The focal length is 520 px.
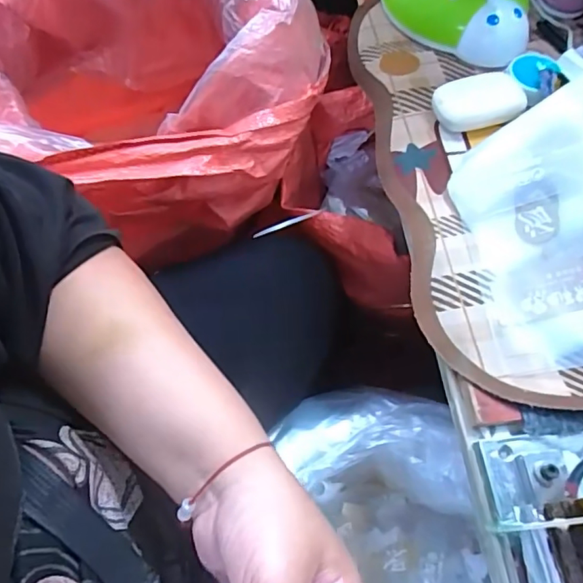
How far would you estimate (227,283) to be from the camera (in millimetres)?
572

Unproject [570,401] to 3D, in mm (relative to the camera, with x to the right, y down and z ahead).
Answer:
(216, 84, 407)

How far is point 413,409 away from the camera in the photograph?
572 millimetres

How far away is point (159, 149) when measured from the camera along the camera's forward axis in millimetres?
498

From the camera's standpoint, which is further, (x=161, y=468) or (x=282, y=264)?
(x=282, y=264)

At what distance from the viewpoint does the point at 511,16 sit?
541mm

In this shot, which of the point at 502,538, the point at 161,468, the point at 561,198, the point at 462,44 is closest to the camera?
the point at 161,468

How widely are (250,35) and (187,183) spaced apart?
0.496 ft

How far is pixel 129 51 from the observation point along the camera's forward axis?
630 mm

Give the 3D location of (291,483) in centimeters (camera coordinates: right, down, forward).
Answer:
(0.0, 10.3, 28.8)

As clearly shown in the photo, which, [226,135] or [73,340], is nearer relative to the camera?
[73,340]

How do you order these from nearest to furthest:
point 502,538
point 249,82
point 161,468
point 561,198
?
point 161,468
point 502,538
point 561,198
point 249,82

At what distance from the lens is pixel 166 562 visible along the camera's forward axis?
366mm

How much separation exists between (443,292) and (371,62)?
0.957 ft

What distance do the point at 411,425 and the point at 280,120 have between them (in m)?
0.34

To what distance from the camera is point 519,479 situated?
1.283 feet

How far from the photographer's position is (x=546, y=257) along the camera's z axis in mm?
442

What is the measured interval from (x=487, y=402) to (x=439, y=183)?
209 mm

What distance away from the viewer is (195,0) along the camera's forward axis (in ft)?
1.83

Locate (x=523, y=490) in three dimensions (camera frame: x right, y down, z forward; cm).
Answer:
(16.9, 14.4, 38.6)

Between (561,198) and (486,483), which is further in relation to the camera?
(561,198)

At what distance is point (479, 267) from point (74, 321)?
0.33 m

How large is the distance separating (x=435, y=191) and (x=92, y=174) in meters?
0.33
